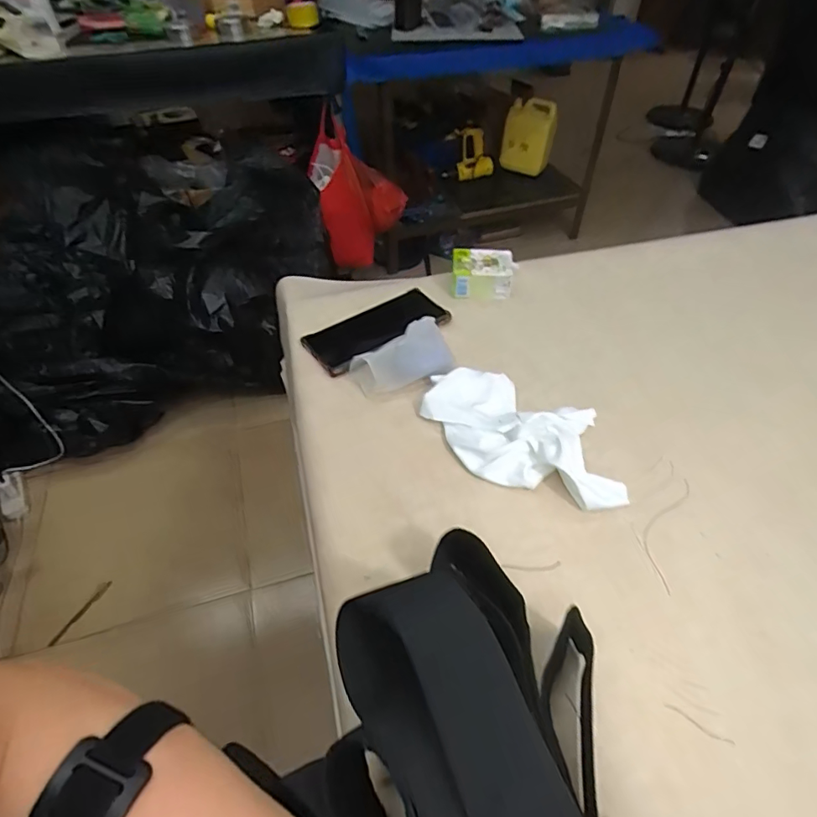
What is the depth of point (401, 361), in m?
0.510
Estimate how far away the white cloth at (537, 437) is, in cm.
47.0
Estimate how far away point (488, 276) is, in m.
0.618
